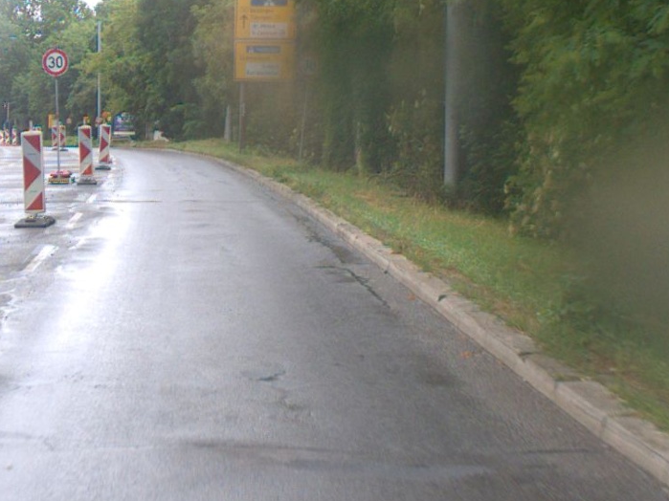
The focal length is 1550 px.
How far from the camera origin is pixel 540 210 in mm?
21330

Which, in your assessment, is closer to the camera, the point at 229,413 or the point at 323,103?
the point at 229,413

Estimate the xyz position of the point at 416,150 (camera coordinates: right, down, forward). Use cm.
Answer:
(174, -203, 3313)

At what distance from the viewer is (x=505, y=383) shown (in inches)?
350

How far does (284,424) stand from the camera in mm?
7621

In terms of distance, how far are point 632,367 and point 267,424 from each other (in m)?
2.02

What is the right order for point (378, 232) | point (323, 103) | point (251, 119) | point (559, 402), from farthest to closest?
point (251, 119), point (323, 103), point (378, 232), point (559, 402)

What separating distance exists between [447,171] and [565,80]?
21.0 meters

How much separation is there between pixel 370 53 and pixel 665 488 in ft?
98.5

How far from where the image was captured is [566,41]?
11372 mm

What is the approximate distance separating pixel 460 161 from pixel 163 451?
84.5 feet

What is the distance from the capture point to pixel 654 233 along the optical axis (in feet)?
62.2

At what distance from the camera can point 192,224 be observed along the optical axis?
20814 mm

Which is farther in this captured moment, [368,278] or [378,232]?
[378,232]

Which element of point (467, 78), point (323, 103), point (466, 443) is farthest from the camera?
point (323, 103)

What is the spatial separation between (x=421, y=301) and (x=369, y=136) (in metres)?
25.4

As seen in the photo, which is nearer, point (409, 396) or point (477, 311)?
point (409, 396)

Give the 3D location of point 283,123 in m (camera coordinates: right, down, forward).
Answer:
(-2.09, -4.95, 63.06)

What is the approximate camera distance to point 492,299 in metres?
10.9

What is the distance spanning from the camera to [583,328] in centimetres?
980

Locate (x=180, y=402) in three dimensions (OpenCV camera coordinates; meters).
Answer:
(-0.80, 0.74, 8.03)

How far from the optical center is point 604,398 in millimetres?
7911

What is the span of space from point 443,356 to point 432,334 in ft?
3.29
